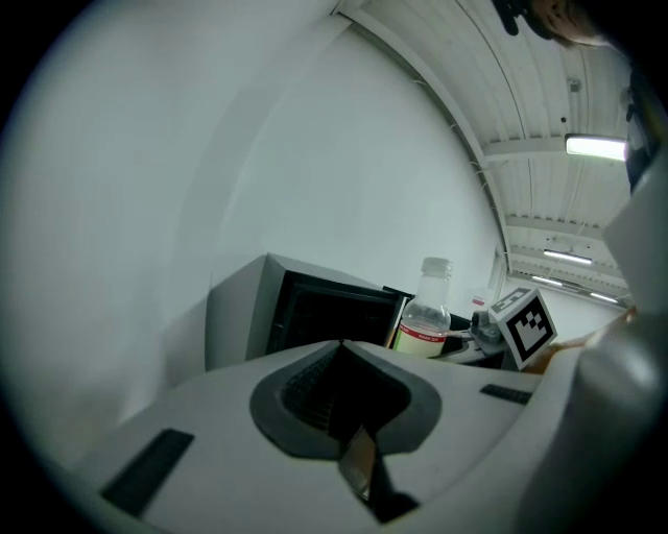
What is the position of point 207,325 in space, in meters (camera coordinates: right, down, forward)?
(-0.511, 0.242, 0.490)

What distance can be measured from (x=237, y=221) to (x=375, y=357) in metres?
0.60

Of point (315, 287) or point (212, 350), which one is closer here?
point (315, 287)

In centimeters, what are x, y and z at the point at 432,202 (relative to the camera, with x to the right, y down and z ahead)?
(72.4, -47.2, 105.6)

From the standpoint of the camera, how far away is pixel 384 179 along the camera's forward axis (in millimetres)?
795

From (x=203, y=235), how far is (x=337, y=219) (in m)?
0.53

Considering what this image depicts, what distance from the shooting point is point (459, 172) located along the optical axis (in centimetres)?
125.9

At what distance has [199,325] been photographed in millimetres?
431

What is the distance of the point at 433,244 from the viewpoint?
113.6cm

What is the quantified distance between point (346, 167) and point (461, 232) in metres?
1.47

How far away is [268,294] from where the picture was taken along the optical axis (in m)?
0.37

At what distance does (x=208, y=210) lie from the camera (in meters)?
0.40

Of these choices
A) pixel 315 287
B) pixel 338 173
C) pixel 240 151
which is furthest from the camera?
pixel 338 173

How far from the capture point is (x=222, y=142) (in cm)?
37.4

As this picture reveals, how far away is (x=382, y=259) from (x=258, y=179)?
0.72 meters

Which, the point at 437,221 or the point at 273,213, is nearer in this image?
the point at 273,213

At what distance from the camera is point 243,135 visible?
405 millimetres
